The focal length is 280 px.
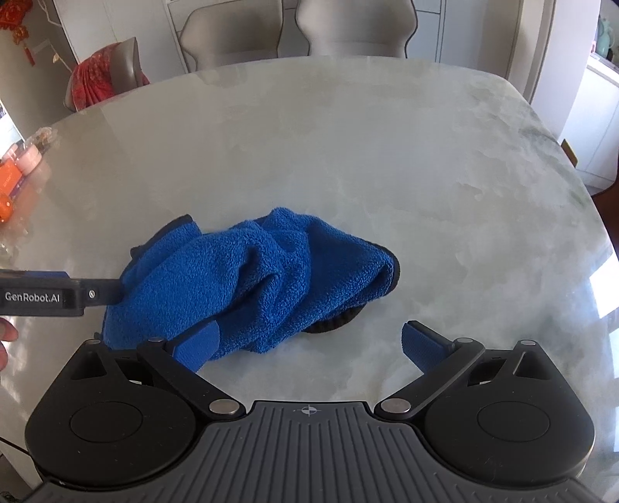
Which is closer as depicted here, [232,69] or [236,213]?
[236,213]

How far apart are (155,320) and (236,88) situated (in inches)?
17.93

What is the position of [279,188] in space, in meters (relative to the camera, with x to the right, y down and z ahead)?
(-0.034, -0.070, 0.304)

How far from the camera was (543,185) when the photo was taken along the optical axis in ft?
0.91

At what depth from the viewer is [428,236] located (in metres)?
0.25

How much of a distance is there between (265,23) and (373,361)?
1149 mm

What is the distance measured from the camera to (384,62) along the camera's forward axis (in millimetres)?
479

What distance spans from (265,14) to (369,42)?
0.41 metres

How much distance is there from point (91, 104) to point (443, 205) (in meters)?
1.32

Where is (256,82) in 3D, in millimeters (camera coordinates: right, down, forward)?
(-101, -319, 466)

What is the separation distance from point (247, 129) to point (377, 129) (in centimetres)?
17.8

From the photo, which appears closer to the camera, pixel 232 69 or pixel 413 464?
pixel 413 464

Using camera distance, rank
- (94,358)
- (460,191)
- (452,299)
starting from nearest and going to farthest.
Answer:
(94,358) → (452,299) → (460,191)

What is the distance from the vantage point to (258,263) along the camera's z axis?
0.18 meters

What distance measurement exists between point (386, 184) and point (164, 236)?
21.9 centimetres

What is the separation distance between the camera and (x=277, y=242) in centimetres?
20.9

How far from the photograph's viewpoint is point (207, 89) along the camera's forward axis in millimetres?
480

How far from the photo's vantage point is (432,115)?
1.185ft

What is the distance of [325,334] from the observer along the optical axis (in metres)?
0.21

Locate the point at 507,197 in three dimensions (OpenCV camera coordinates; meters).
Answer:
(0.223, -0.064, 0.271)

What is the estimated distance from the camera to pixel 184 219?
0.663 ft

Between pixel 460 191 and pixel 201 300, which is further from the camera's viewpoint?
pixel 460 191

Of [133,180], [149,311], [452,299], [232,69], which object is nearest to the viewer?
[149,311]
